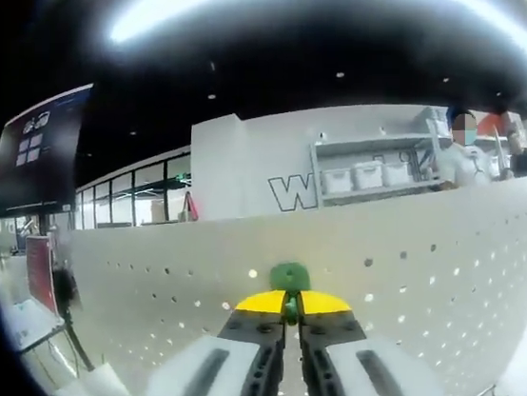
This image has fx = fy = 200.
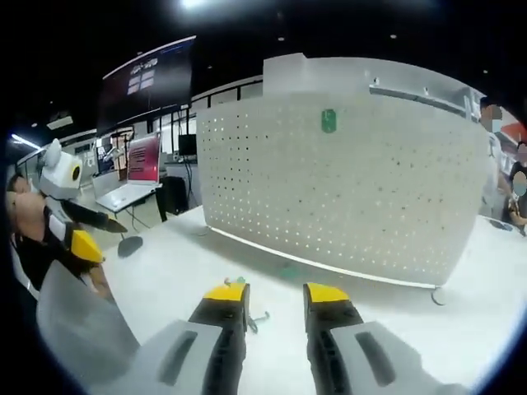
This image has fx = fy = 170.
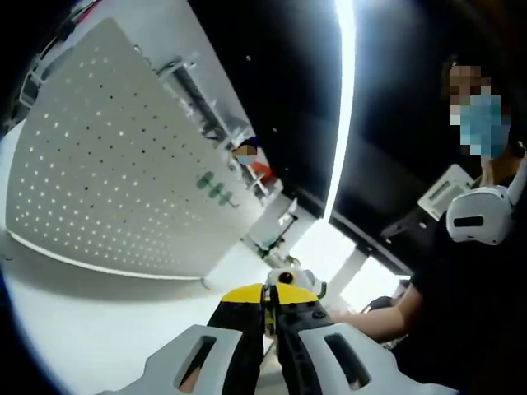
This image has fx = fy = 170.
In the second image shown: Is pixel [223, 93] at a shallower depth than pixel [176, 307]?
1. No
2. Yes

1

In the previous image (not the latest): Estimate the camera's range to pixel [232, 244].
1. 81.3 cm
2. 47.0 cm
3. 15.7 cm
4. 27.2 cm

2

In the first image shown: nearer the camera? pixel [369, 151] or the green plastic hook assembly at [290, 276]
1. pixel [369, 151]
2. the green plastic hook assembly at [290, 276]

2

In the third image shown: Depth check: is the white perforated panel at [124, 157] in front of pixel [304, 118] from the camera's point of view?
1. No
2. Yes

2

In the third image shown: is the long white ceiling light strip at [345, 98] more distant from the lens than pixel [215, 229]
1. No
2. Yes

2

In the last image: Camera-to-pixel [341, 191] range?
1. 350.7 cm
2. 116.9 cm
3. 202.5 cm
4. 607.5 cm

1

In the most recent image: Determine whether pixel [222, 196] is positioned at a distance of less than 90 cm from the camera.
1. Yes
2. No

1

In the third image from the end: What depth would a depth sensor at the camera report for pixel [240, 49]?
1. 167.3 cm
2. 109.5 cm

1

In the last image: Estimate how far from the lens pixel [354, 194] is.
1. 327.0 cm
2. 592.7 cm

1

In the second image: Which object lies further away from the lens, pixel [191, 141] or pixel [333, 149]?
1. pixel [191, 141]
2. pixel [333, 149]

1

